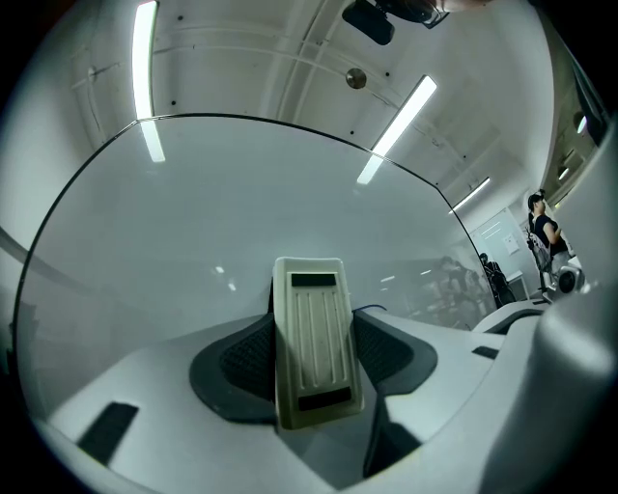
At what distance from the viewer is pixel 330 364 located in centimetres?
7.6

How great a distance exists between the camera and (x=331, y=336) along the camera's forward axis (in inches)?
3.32

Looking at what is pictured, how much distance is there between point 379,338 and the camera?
63mm

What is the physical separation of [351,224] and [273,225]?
0.10 metres

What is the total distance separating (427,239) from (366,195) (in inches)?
6.26

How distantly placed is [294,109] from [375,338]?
2.38 metres

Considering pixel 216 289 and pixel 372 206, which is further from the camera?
pixel 372 206

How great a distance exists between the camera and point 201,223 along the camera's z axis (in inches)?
4.76

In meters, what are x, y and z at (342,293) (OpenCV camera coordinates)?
(0.022, 0.036, 0.099)

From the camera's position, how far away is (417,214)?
29.1 cm

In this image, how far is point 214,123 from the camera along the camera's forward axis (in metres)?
0.23

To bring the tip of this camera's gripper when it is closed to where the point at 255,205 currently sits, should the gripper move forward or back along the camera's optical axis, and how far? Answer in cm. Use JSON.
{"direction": "forward", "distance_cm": 4.2}

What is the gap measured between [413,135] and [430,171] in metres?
1.13

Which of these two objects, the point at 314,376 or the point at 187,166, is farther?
the point at 187,166

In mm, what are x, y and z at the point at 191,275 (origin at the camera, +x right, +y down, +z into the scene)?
(-96, 26, 96)

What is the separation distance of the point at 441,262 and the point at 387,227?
0.15 meters

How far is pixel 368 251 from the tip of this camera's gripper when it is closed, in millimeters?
100

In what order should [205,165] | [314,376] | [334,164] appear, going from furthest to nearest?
[334,164]
[205,165]
[314,376]

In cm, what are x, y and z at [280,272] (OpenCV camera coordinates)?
(-2.1, 2.0, 9.7)

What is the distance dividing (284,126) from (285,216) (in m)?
0.31

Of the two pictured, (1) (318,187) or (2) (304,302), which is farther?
(1) (318,187)

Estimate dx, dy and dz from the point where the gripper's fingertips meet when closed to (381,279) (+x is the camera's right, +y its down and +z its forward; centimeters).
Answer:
(7.5, -1.2, 4.7)

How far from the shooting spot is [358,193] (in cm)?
23.8

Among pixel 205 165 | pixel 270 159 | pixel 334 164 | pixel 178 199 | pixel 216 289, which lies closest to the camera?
pixel 216 289

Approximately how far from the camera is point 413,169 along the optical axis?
2470 mm

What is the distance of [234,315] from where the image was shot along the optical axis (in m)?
0.09

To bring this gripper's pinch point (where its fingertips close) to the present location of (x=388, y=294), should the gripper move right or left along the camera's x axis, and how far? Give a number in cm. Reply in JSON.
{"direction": "right", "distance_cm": 8.1}
